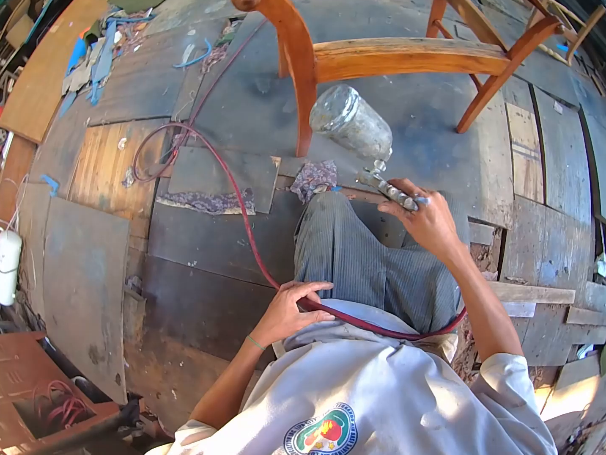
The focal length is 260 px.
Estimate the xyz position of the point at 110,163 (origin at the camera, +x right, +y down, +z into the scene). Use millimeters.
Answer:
(-902, -297, 947)

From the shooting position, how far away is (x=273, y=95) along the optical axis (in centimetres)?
82.4

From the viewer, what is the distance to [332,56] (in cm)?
37.1

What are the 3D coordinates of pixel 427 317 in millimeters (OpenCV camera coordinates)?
(233, 169, 425)

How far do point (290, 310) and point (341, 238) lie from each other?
8.34 inches

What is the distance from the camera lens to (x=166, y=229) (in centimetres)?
84.5

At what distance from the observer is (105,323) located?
2.616ft

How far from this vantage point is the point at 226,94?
33.25 inches

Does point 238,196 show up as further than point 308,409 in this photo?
Yes

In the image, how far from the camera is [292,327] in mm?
410

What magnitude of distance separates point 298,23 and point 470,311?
0.49 meters

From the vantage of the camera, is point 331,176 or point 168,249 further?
point 168,249

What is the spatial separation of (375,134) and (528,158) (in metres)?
0.89

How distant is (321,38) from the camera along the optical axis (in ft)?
2.84

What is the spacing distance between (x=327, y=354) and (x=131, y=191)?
0.99m

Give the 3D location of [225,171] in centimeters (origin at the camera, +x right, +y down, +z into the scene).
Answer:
(-24.0, -17.5, 77.2)

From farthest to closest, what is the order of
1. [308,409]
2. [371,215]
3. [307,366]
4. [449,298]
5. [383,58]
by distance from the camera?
[371,215], [449,298], [383,58], [307,366], [308,409]

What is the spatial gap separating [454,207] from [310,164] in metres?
0.43

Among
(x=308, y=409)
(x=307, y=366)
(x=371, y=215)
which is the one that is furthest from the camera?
(x=371, y=215)

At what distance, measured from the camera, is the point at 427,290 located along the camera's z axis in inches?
17.50

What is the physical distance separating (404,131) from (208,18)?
126.0 cm

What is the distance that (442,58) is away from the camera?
37.1 centimetres

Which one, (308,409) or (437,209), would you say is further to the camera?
(437,209)
